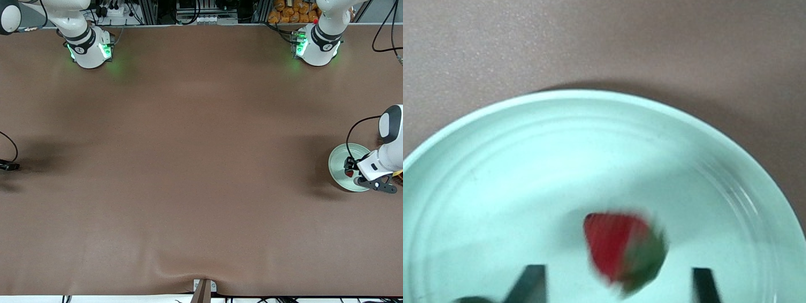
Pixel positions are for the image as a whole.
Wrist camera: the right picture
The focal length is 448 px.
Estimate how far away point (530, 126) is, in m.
0.19
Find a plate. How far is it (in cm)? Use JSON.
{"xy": [425, 203], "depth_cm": 19.2}
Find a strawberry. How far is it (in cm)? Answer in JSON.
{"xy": [622, 251], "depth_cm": 17.5}
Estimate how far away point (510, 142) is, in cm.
18.9
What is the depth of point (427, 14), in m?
0.19
